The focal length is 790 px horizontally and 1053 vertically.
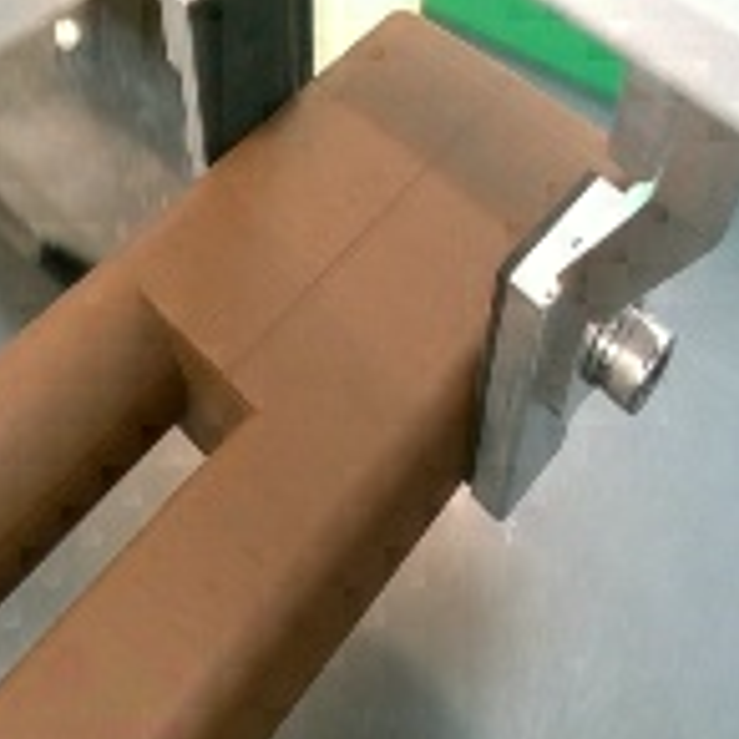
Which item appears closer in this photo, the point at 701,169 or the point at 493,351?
the point at 701,169

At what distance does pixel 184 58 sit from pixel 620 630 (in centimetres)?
13.8

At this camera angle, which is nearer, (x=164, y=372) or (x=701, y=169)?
(x=701, y=169)

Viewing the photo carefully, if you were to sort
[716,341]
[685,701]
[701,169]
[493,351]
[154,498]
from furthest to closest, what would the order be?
[716,341] > [154,498] > [685,701] > [493,351] > [701,169]

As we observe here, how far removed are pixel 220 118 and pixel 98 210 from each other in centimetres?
11.8

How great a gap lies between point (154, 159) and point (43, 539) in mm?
165

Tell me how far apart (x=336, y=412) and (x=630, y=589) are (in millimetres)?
112

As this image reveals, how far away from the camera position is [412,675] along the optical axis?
7.19 inches

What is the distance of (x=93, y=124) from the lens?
0.279 m

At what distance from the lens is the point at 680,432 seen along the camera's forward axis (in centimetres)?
22.5

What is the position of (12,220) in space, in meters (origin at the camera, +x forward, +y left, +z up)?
(0.206, 0.094, 0.030)

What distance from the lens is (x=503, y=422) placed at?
124 mm

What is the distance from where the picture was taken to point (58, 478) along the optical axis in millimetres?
122

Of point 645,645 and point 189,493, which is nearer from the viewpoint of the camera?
point 189,493

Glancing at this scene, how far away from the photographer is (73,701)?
0.314 ft

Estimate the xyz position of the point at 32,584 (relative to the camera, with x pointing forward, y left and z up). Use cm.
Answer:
(19.8, 8.8, -4.2)

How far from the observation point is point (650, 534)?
8.13 inches

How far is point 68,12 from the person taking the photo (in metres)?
0.315

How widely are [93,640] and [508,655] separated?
0.373ft

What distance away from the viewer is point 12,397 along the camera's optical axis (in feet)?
0.396

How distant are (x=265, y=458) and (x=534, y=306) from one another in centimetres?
4.1

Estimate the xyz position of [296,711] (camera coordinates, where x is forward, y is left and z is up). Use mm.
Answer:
(177, 17, -59)

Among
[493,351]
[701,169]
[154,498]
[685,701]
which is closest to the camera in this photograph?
[701,169]
